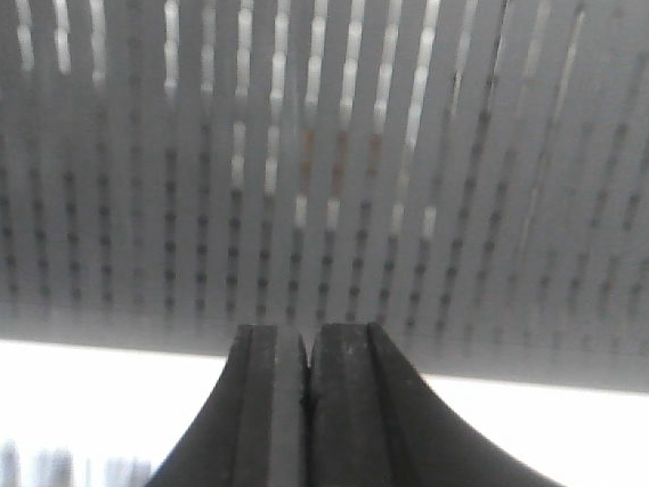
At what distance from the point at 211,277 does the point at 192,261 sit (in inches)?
0.51

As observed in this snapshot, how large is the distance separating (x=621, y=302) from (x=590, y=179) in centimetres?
7.1

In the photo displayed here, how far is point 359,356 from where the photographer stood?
0.100m

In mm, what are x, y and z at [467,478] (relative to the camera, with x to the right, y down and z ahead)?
(16, 26, 66)

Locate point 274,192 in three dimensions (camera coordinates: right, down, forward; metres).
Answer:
(-0.025, -0.025, 0.277)

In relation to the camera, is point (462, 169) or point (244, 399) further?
point (462, 169)

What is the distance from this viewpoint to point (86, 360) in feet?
1.006

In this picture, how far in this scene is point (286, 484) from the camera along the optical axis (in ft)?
0.230

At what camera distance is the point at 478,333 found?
30.7 centimetres

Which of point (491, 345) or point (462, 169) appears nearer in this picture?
point (462, 169)

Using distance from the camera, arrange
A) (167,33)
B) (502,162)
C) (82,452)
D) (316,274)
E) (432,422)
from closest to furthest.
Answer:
(432,422) → (167,33) → (502,162) → (316,274) → (82,452)

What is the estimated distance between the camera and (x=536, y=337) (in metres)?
0.308

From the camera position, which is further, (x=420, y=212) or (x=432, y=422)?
(x=420, y=212)

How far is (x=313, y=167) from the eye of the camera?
273 mm

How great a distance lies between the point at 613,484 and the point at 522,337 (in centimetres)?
10.6

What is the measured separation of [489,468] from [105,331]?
27.0 centimetres

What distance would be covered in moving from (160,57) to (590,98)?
0.197 metres

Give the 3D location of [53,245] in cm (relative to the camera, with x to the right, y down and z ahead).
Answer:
(-13.6, 0.1, 28.3)

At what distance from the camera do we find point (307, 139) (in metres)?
0.268

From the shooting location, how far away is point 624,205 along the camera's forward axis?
0.925 ft

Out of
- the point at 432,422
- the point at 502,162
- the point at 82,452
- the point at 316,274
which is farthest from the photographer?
the point at 82,452

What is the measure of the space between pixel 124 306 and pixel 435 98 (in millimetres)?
188

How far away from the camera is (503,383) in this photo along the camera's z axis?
31.8 centimetres
